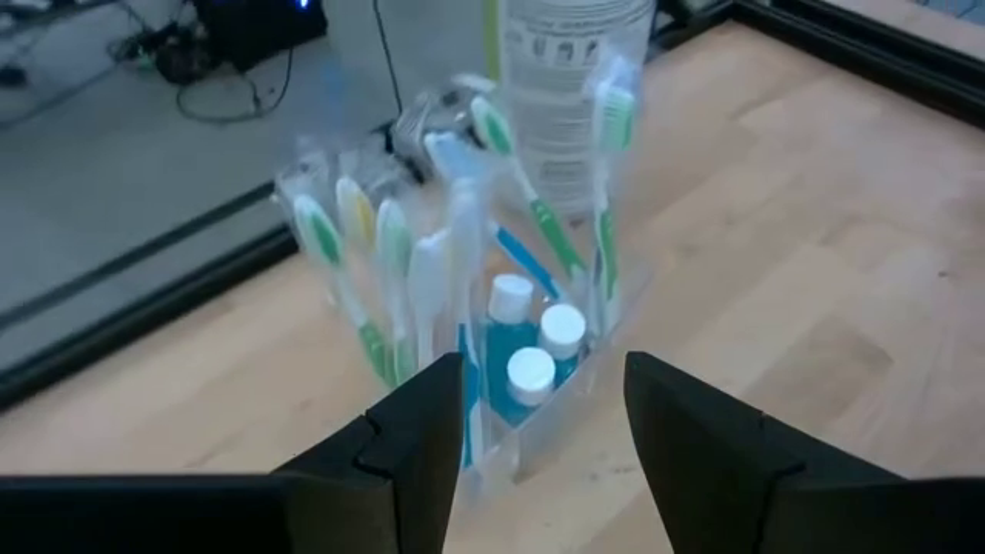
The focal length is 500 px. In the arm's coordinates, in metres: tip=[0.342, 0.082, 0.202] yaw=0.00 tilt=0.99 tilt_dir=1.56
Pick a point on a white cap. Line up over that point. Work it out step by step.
White cap: pixel (531, 363)
Where the gripper would land: (511, 540)
Gap right in the image ≈ 0.007 m
Gap up in the image ≈ 0.060 m
Image right, in the arm's axes = (cos(yaw), sin(yaw)) = (cos(0.00), sin(0.00)) = (1.000, 0.000)
Image up, in the arm's axes = (-sin(yaw), cos(yaw)) = (0.000, 1.000)
Move = gap right · image right + gap up · image up = 0.007 · (1.000, 0.000) + 0.060 · (0.000, 1.000) = (0.007, 0.060) m
Goal = tip + move = (0.342, 0.082) + (0.007, 0.060) = (0.349, 0.142) m
Distance to move = √(0.007² + 0.060²) = 0.060 m
Already lined up (within 0.02 m)? 0.060 ≥ 0.02, so no
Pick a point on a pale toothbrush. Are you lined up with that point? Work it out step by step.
Pale toothbrush: pixel (490, 122)
Where the gripper would land: (511, 540)
Gap right in the image ≈ -0.014 m
Gap up in the image ≈ 0.146 m
Image right, in the arm's axes = (cos(yaw), sin(yaw)) = (cos(0.00), sin(0.00)) = (1.000, 0.000)
Image up, in the arm's axes = (-sin(yaw), cos(yaw)) = (0.000, 1.000)
Move = gap right · image right + gap up · image up = -0.014 · (1.000, 0.000) + 0.146 · (0.000, 1.000) = (-0.014, 0.146) m
Goal = tip + move = (0.342, 0.082) + (-0.014, 0.146) = (0.328, 0.228) m
Distance to move = √((-0.014)² + 0.146²) = 0.147 m
Lined up (within 0.02 m)? 0.147 ≥ 0.02, so no
